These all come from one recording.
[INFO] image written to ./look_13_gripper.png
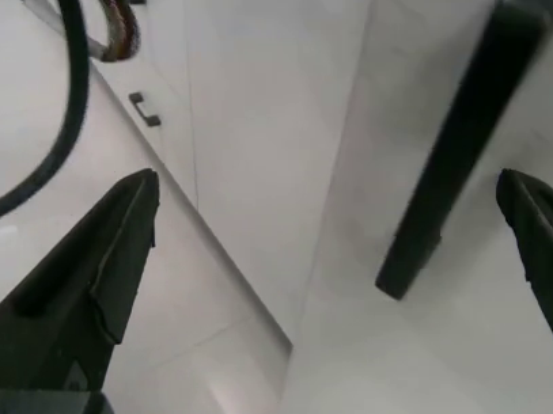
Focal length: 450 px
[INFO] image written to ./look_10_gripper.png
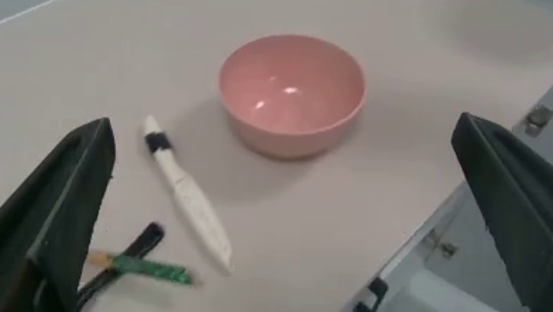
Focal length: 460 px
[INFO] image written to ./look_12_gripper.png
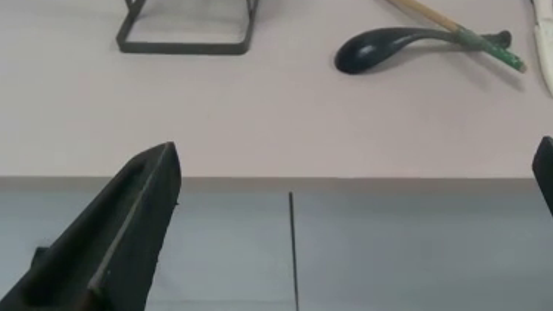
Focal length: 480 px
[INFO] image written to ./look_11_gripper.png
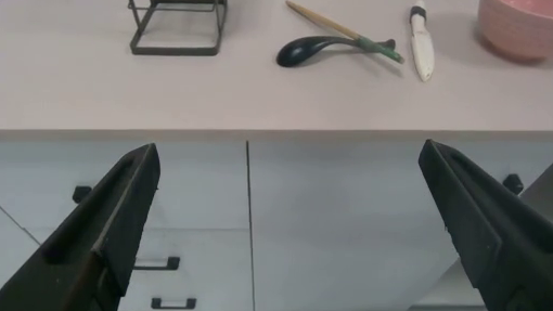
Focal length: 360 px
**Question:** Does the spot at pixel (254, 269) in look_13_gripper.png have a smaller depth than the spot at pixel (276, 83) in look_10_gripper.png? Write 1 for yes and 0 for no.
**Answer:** 0

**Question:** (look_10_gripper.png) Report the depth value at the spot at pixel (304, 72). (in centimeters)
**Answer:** About 51.7 cm

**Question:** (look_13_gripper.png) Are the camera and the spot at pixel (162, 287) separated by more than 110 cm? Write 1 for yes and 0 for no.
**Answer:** 0

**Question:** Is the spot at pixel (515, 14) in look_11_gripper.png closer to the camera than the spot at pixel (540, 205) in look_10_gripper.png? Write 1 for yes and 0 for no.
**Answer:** 0

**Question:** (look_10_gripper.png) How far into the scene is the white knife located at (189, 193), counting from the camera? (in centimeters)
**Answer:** About 43.2 cm

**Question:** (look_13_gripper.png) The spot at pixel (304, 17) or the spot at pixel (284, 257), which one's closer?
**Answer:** The spot at pixel (304, 17)

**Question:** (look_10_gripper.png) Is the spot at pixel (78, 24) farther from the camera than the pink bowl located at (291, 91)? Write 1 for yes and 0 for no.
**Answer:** 1

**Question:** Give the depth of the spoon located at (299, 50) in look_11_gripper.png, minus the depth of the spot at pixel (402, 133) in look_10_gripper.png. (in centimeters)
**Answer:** -8.3 cm

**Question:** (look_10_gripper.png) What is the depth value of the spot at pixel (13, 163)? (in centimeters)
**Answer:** About 45.9 cm

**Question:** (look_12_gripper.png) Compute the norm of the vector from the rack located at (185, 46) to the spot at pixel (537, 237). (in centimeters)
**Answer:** About 34.4 cm

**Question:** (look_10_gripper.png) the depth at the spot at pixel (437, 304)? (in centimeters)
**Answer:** About 117.6 cm

